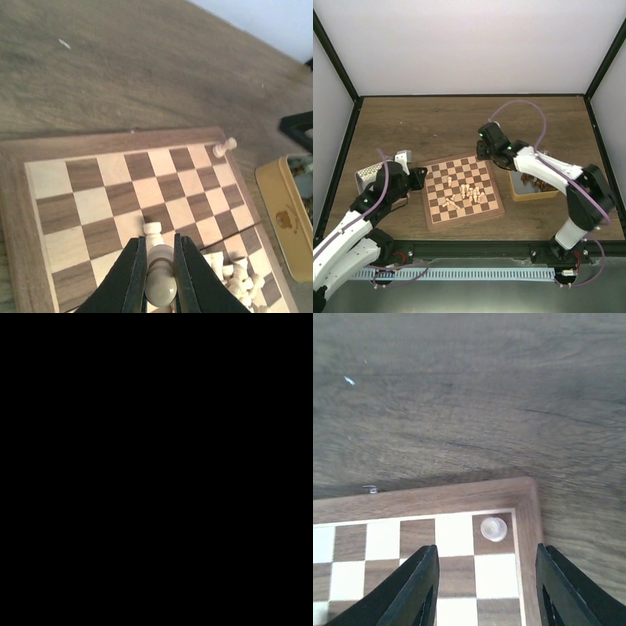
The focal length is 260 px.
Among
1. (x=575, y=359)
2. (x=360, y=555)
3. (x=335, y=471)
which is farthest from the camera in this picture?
(x=335, y=471)

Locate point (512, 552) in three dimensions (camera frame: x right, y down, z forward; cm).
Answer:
(3.2, 6.1, 18.6)

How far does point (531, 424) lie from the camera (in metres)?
0.233

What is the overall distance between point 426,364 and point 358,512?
0.168m

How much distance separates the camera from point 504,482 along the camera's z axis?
0.657 ft

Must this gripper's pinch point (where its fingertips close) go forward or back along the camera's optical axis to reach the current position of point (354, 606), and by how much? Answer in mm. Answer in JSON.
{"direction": "back", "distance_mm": 39}

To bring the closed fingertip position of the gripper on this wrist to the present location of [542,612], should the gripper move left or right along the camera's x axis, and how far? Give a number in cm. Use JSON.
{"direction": "right", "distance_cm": 1.8}

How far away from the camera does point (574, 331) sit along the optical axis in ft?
0.808

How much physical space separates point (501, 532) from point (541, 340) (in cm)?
19.7

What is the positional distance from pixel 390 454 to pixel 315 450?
9.1 centimetres

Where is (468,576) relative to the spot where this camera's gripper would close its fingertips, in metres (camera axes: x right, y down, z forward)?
(-0.007, 0.045, 0.094)

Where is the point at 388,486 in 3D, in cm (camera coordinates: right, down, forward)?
(-7.9, 1.7, 25.2)

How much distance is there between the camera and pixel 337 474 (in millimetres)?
270

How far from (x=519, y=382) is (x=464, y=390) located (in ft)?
0.182

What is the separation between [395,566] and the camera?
0.671 ft

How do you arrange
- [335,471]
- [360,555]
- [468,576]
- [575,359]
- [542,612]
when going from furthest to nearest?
[335,471] → [575,359] → [360,555] → [468,576] → [542,612]

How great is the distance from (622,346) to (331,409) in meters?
0.311

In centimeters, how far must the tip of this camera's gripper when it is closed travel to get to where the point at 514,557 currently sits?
9.8

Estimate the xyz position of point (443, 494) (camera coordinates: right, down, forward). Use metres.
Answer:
(-0.021, 0.021, 0.210)

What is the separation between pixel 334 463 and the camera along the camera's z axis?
0.898 feet

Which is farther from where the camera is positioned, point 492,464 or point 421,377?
point 421,377

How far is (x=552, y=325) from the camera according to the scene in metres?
0.254

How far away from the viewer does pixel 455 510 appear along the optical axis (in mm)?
205

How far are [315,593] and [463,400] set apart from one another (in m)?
0.215

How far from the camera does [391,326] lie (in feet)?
1.001

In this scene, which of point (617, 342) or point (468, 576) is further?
point (617, 342)

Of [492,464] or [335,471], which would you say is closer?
[492,464]
